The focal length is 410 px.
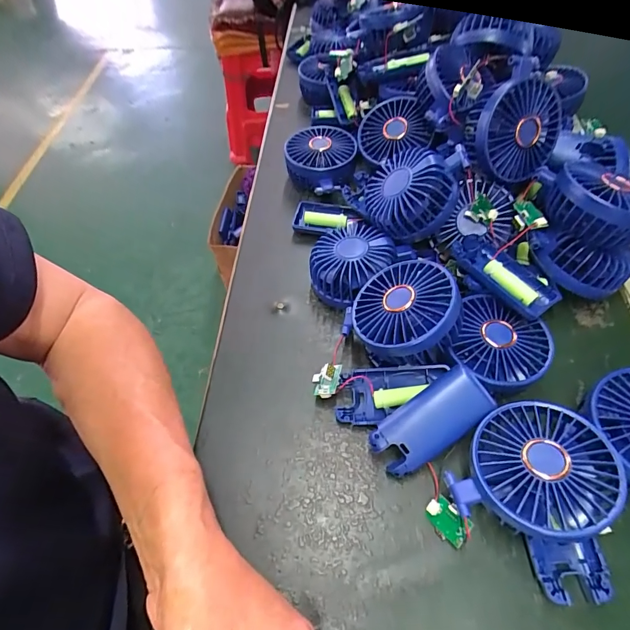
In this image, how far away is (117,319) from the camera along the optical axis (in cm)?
33.7

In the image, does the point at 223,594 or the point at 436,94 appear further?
the point at 436,94

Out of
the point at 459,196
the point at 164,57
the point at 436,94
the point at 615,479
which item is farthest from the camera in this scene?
the point at 164,57

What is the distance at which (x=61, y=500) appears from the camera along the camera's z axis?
12.31 inches

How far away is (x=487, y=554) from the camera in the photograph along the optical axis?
0.938 feet

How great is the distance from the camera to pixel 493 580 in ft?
0.913

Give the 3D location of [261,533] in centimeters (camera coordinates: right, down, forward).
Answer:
(-3.9, 16.0, 29.7)

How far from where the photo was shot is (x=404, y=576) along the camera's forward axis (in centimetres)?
28.0

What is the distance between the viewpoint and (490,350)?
33.1cm

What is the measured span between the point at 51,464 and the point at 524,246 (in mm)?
484

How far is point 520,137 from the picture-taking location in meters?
0.374

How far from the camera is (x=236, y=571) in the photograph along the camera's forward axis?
0.739 feet

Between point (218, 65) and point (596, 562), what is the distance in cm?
163.4

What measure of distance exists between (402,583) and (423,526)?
40 millimetres

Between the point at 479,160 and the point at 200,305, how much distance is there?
1037 millimetres

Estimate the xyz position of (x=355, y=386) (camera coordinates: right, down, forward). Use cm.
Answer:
(3.4, 6.1, 34.3)

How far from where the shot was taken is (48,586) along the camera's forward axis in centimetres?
27.2

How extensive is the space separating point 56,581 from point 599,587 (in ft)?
1.179

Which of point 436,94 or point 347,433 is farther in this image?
point 436,94

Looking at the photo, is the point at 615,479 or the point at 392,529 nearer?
the point at 615,479

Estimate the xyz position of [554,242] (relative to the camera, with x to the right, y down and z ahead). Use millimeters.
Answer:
(227, -69, 385)

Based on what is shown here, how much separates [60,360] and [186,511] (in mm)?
174

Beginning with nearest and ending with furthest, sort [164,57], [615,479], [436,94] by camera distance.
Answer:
[615,479], [436,94], [164,57]
